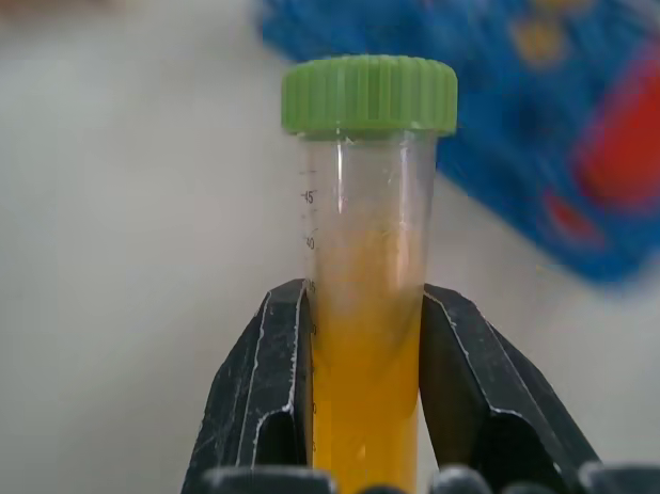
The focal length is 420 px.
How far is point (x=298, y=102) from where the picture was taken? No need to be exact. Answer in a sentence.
From the lens, point (x=298, y=102) is about 0.08 m away.

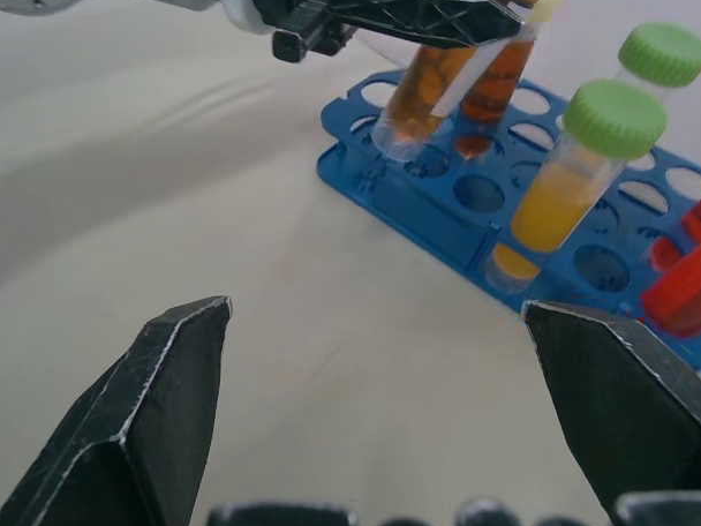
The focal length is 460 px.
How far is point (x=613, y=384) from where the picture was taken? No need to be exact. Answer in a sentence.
From the lens, point (x=613, y=384) is about 0.07 m away.

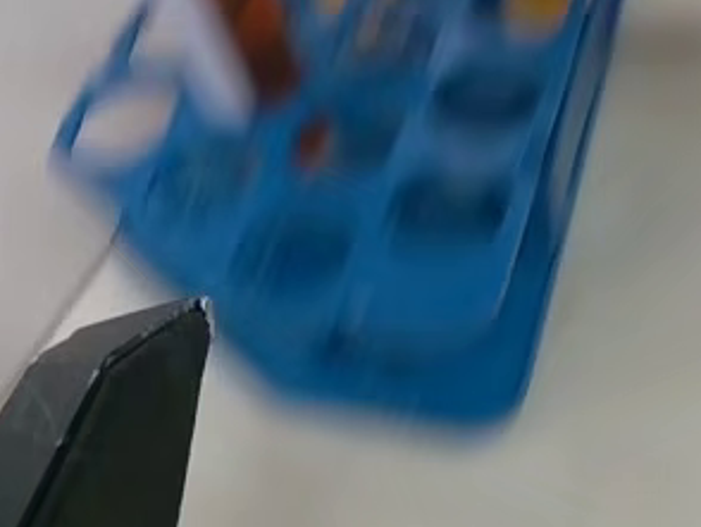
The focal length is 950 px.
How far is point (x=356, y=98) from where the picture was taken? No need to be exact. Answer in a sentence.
From the lens, point (x=356, y=98) is about 0.25 m away.

